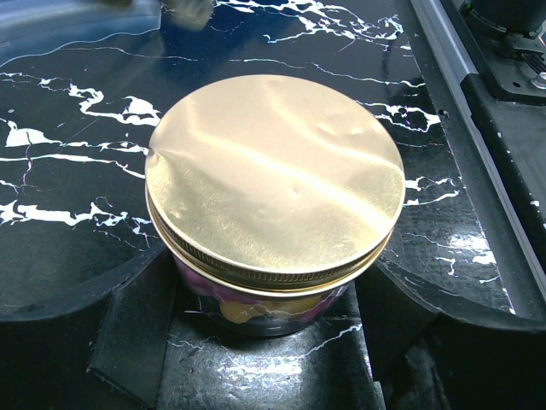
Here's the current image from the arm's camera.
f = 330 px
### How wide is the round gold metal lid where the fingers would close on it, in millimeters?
77 millimeters.

